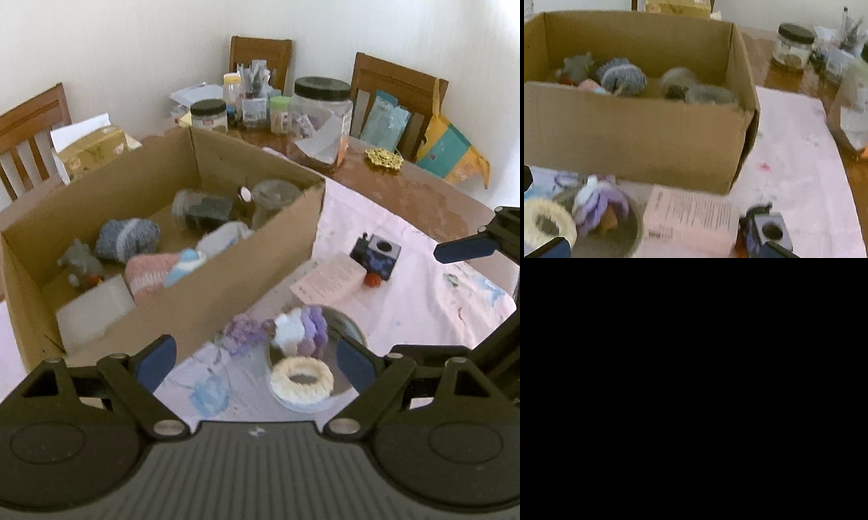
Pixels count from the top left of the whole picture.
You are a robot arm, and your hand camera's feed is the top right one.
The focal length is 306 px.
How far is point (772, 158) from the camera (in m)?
0.343
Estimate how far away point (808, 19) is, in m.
1.172
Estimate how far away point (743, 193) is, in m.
0.303
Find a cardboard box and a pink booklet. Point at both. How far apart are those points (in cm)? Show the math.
Cardboard box: pixel (611, 137), depth: about 25.8 cm
Pink booklet: pixel (691, 218), depth: about 24.4 cm
Offset across the image: about 9.5 cm
Depth offset = 25.8 - 24.4 = 1.4 cm
Distance = sqrt(offset across the image^2 + depth offset^2) = sqrt(9.5^2 + 1.4^2) = 9.6 cm
